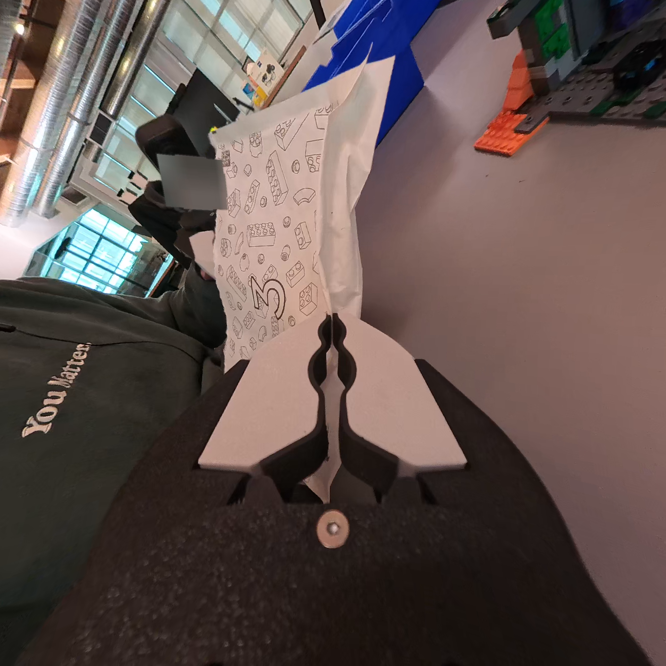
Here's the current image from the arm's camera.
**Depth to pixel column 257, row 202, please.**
Maybe 0.182 m.

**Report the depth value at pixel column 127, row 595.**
It's about 0.042 m away.

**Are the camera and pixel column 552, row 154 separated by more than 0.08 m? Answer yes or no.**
Yes.

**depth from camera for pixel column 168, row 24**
It's about 4.715 m away.

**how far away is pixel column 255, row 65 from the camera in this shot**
2.424 m or so.

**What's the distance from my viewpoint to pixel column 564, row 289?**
Looks like 0.150 m.

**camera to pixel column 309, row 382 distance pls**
The camera is 0.086 m from pixel column 309, row 382.

